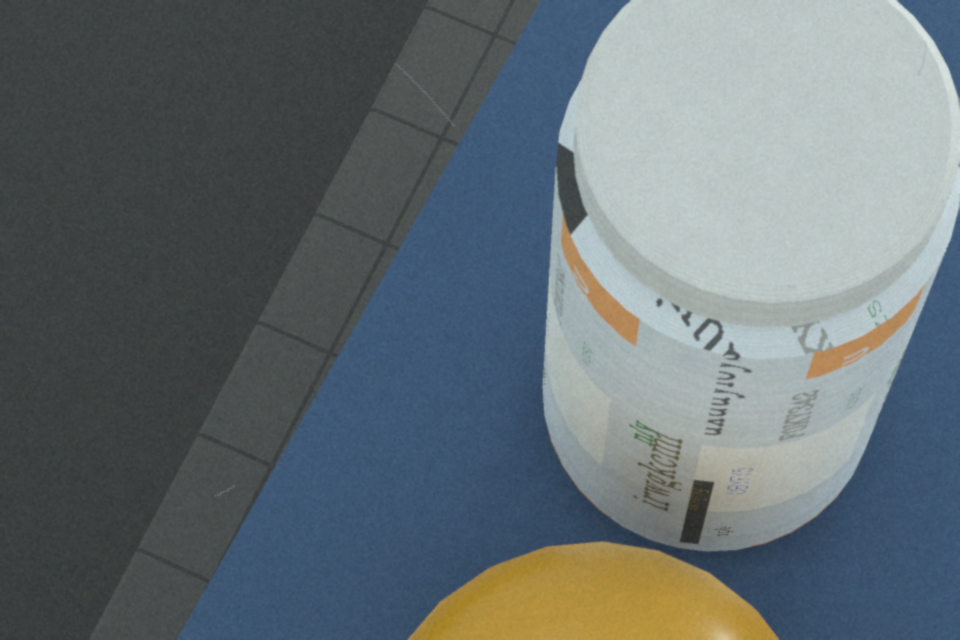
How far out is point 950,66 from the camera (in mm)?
597

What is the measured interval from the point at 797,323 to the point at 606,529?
0.13 metres

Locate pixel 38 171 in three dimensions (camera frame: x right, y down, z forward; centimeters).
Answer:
(-26.3, -8.8, 163.8)

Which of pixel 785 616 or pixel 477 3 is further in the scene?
pixel 477 3

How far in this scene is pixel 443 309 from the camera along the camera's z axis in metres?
0.58

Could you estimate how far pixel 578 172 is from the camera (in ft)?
1.47

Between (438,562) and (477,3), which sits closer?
(438,562)

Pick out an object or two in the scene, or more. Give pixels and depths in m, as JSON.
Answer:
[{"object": "jar", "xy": [741, 256], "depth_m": 0.433}]

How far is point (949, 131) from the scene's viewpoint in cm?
44.1

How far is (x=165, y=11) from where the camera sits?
1.68 m

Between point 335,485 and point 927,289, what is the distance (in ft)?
0.49

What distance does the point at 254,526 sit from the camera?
0.56 metres

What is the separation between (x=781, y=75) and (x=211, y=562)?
0.50m

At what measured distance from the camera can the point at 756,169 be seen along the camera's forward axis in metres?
0.44

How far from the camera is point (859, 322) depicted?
449 millimetres

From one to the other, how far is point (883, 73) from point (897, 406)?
139 millimetres

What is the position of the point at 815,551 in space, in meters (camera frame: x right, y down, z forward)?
(0.068, 0.047, 0.558)

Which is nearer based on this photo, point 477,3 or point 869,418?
point 869,418
